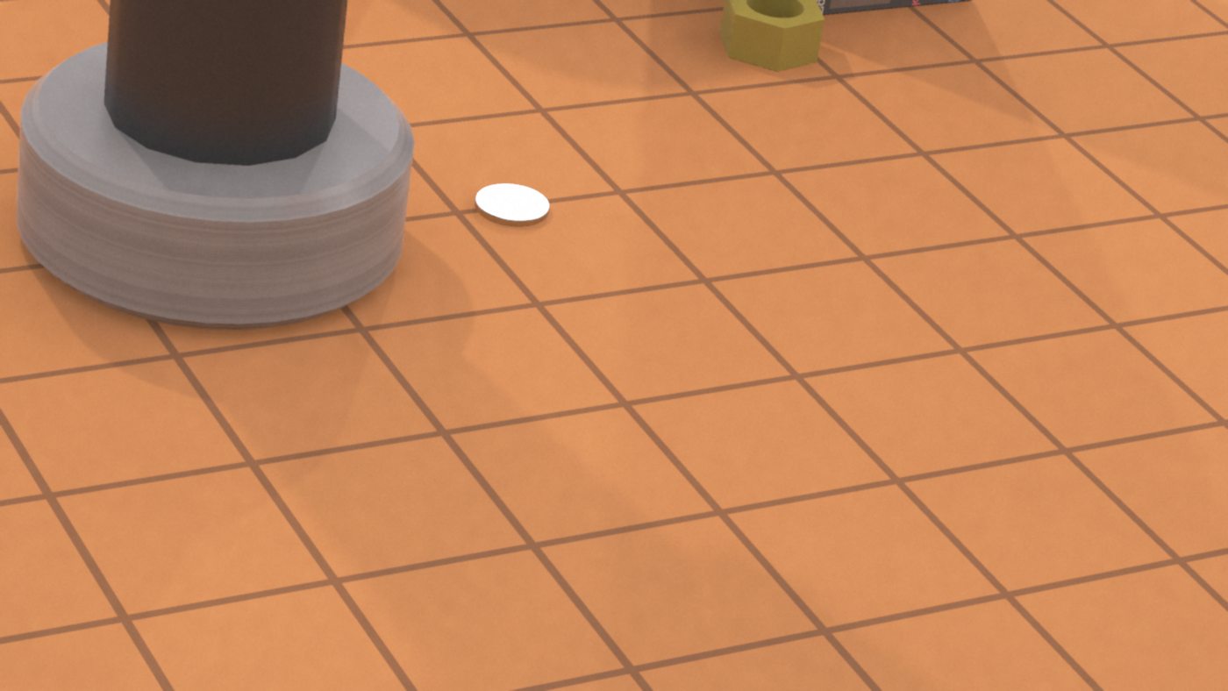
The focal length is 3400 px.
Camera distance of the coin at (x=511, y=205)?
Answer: 0.857 m.
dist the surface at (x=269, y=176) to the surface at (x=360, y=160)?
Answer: 0.024 m.
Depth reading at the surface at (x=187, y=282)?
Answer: 0.779 m.
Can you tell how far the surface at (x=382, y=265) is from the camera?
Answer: 0.808 m.
